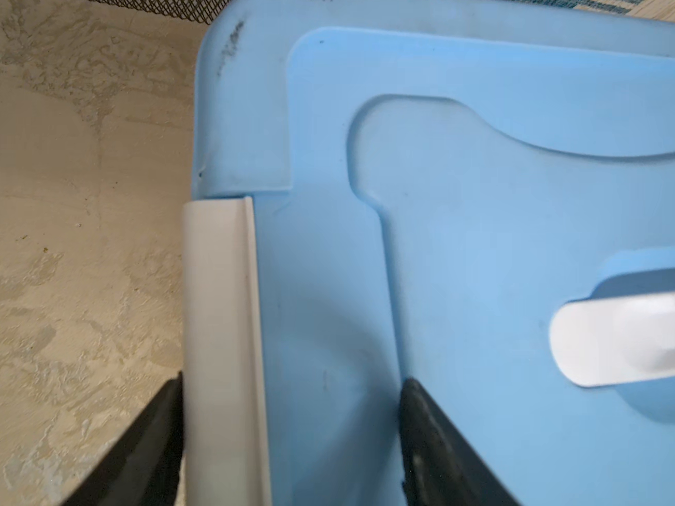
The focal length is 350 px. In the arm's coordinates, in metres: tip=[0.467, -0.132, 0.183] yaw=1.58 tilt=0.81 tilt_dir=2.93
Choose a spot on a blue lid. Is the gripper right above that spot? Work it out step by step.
Blue lid: at (488, 161)
Spot straight below the gripper: (290, 402)
Gap right in the picture ≈ 0.069 m
Gap up in the picture ≈ 0.068 m
Picture right, in the arm's axes = (cos(yaw), sin(yaw)) = (cos(1.58), sin(1.58)) = (-0.009, 1.000)
Picture up, in the arm's axes = (-sin(yaw), cos(yaw)) = (-1.000, -0.009)
Move = gap right × picture right + gap up × picture up = 0.069 × (-0.009, 1.000) + 0.068 × (-1.000, -0.009) = (-0.069, 0.068) m
Goal = tip + move = (0.467, -0.132) + (-0.069, 0.068) = (0.398, -0.064) m
Length of the move = √((-0.069)² + 0.068²) = 0.097 m
Lined up (within 0.02 m)? 0.097 ≥ 0.02, so no
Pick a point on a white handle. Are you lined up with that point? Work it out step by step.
White handle: at (647, 336)
Spot straight below the gripper: (290, 402)
Gap right in the picture ≈ 0.123 m
Gap up in the picture ≈ 0.014 m
Picture right, in the arm's axes = (cos(yaw), sin(yaw)) = (cos(1.58), sin(1.58)) = (-0.009, 1.000)
Picture up, in the arm's axes = (-sin(yaw), cos(yaw)) = (-1.000, -0.009)
Move = gap right × picture right + gap up × picture up = 0.123 × (-0.009, 1.000) + 0.014 × (-1.000, -0.009) = (-0.015, 0.123) m
Goal = tip + move = (0.467, -0.132) + (-0.015, 0.123) = (0.452, -0.009) m
Length of the move = √((-0.015)² + 0.123²) = 0.124 m
Lined up (within 0.02 m)? 0.124 ≥ 0.02, so no
